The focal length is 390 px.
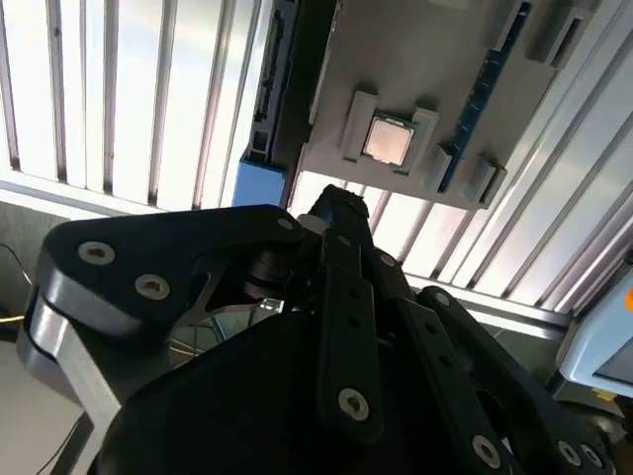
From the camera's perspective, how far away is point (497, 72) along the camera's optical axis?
0.856ft

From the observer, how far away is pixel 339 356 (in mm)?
72

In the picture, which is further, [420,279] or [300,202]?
[420,279]

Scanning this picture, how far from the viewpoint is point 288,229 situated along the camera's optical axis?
0.362ft

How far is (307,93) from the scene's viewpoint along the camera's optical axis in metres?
0.154

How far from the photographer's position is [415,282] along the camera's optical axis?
0.396m

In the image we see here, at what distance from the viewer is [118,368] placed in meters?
0.066

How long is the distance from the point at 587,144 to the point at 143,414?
37.3 cm

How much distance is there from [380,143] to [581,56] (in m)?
0.157

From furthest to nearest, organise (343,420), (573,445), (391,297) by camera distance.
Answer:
(391,297) → (573,445) → (343,420)

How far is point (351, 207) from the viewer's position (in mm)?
151

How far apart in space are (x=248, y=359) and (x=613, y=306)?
0.413m

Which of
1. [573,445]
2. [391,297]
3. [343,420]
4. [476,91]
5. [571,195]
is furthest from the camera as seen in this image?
[571,195]

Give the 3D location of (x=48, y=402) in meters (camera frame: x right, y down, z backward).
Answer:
(-0.907, 0.568, -1.323)

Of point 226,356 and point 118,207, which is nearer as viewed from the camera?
point 226,356

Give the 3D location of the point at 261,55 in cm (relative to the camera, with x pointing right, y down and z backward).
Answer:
(-3.9, -13.3, -29.0)

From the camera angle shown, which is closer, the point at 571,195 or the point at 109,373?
the point at 109,373

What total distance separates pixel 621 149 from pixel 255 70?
0.992ft

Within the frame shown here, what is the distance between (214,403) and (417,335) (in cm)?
4.8

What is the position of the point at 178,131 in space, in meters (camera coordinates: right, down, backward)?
(-0.112, -0.086, -0.323)

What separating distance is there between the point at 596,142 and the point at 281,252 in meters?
0.327

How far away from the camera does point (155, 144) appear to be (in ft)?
1.084

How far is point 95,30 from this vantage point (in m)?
0.284
